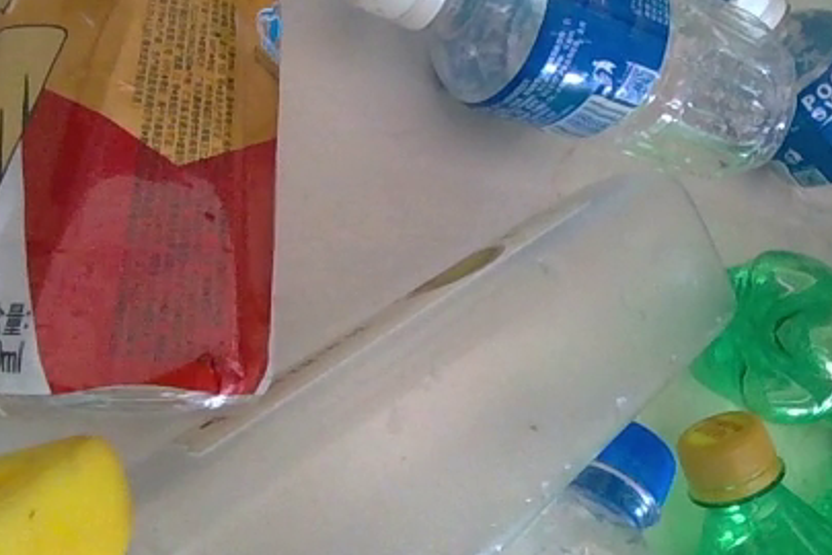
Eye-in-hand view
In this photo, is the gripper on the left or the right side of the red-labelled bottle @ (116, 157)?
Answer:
right
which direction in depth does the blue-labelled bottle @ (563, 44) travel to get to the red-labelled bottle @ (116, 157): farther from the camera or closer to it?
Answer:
closer
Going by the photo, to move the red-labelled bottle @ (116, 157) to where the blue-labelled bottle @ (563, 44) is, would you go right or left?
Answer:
right
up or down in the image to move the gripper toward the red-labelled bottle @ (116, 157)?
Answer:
up
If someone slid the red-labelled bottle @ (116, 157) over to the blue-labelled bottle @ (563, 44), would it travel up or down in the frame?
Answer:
up
